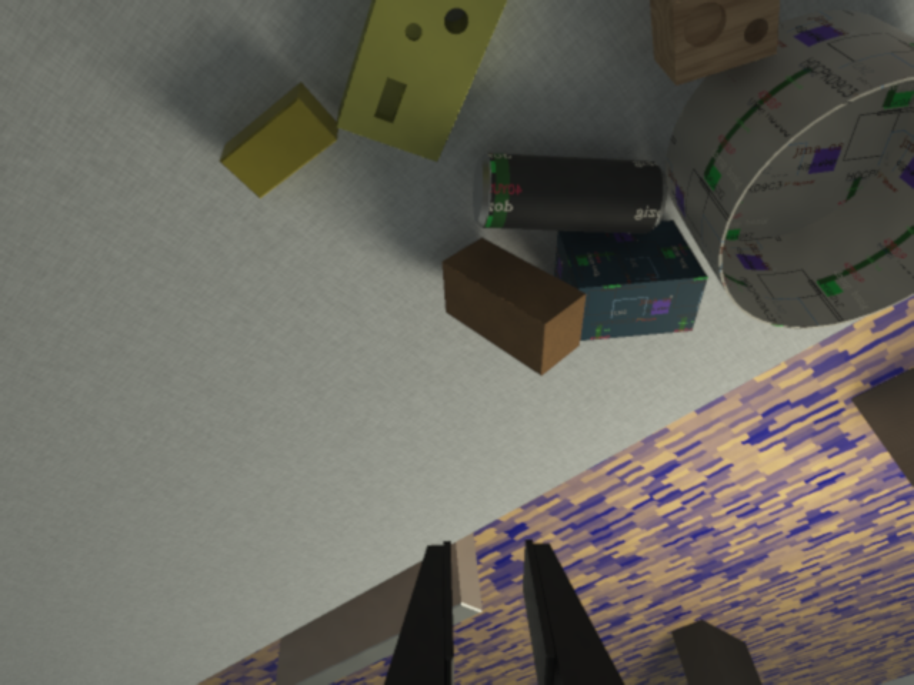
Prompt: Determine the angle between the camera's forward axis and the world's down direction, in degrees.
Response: 44°

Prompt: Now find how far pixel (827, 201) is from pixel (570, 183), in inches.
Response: 9 inches

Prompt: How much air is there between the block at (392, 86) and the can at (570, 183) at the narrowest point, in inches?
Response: 1 inch

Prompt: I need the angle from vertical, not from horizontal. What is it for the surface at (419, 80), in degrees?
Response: 90°

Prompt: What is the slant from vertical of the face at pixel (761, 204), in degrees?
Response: 90°

